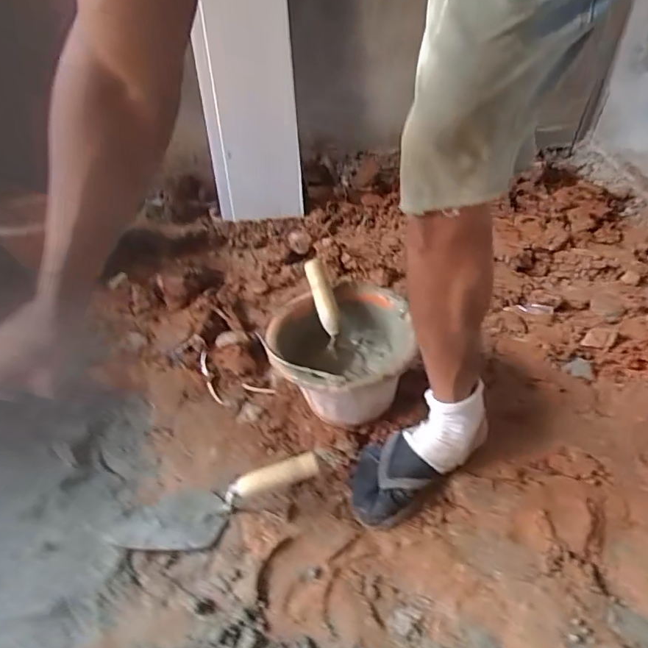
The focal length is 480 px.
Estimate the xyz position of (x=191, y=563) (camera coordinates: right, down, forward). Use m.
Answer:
(-0.177, 0.320, 0.628)

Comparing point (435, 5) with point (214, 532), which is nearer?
point (435, 5)

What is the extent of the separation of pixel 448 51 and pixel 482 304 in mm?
277

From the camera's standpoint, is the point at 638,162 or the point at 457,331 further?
the point at 638,162

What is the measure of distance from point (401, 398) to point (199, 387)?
373mm

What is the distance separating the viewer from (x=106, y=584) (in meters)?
0.60

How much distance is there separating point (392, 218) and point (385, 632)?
102.8 centimetres

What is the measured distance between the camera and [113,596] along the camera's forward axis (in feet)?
1.95

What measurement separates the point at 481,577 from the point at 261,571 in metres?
0.29

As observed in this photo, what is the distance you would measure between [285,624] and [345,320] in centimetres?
50.3

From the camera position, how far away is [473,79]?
1.434ft

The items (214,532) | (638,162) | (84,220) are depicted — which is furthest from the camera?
(638,162)

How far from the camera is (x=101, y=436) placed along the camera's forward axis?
792mm

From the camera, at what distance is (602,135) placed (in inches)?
63.81

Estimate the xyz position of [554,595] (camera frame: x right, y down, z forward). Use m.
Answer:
(0.298, 0.351, 0.591)

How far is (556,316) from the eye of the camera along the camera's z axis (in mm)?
1040

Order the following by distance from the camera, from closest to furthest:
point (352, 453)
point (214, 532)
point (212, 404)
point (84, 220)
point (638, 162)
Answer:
point (84, 220)
point (214, 532)
point (352, 453)
point (212, 404)
point (638, 162)

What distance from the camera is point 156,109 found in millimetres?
399

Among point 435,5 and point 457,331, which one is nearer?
point 435,5

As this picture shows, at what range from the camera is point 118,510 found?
667 mm

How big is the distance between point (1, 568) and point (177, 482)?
230mm

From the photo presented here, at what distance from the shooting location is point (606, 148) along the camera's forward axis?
63.08 inches

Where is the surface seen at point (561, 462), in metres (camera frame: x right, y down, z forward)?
(0.386, 0.225, 0.753)
